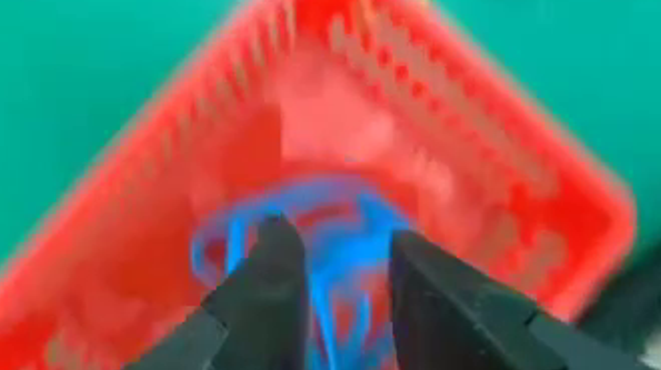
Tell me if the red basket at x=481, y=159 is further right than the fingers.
yes

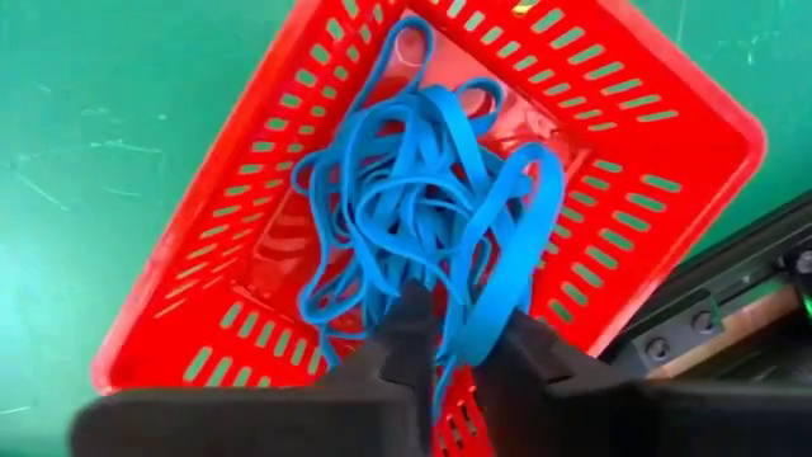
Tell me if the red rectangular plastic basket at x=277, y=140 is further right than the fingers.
no

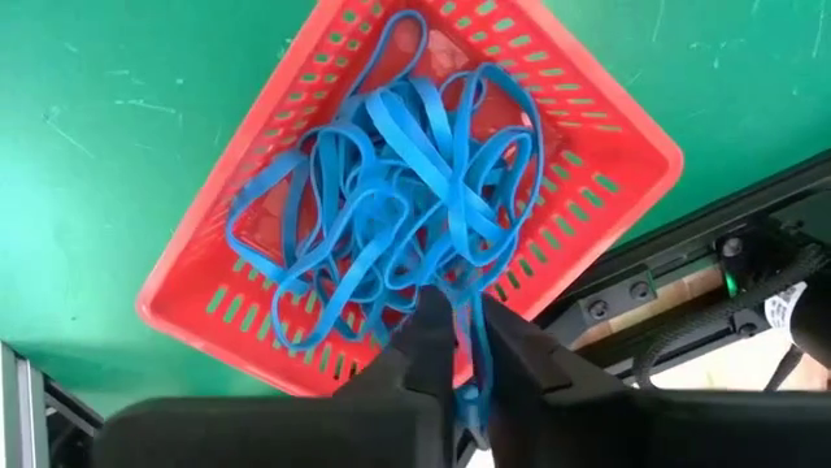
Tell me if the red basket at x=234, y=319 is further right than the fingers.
no

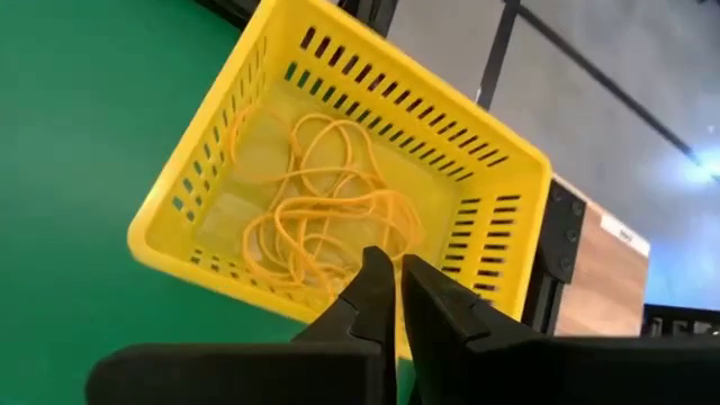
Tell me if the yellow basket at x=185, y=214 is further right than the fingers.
no

